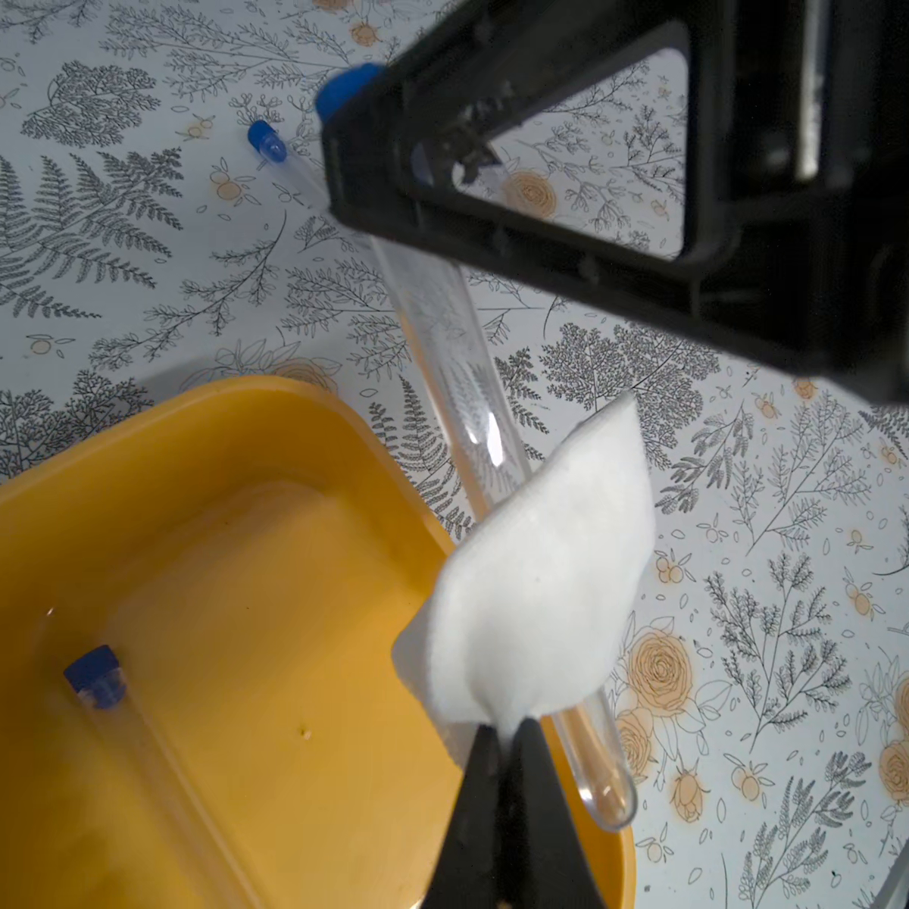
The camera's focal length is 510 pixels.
Q1. Left or right: which way must the jaws travel to line up with the yellow tray at x=229, y=541?
A1. left

Q2. After a 0.06 meters push forward along its pointing axis, is the end effector still shy of the yellow tray at x=229, y=541? (yes/no)
A2. yes

